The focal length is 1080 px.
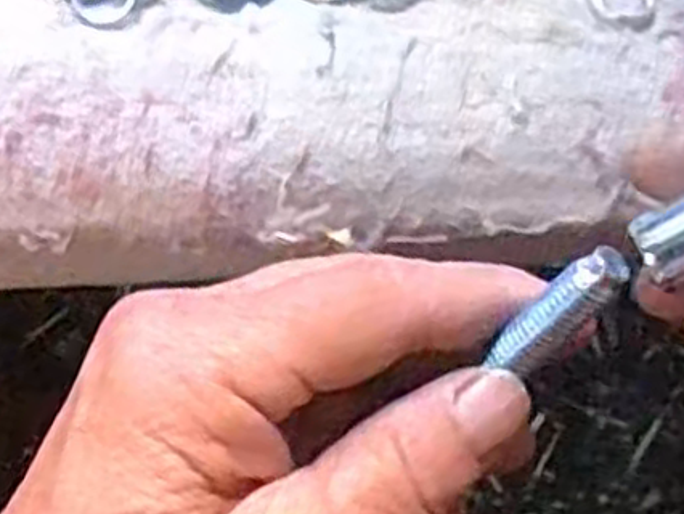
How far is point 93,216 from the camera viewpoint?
22.0 centimetres

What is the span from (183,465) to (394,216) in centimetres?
8.0

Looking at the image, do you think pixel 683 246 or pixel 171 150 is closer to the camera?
pixel 683 246

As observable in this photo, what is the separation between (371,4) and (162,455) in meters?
0.117

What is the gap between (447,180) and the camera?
0.751 feet

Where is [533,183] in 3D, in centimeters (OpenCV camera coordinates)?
(4.0, -1.6, 23.2)

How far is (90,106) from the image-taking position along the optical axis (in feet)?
0.714

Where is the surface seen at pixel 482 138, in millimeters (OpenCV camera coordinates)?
(30, -25, 231)

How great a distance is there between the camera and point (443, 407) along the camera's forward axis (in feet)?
0.628

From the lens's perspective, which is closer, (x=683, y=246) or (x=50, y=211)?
(x=683, y=246)

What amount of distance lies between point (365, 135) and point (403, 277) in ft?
0.157

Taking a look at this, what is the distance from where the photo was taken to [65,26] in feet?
0.730

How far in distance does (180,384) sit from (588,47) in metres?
0.124

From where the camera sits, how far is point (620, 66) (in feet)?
0.785

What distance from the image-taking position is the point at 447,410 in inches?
7.53

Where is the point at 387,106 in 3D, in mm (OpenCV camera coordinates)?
(10, -32, 229)

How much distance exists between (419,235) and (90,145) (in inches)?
2.80

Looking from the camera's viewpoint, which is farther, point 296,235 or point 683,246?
point 296,235

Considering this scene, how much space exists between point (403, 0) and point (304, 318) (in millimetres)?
93

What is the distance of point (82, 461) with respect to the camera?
17.2 cm

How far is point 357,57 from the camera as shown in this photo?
23.2 centimetres
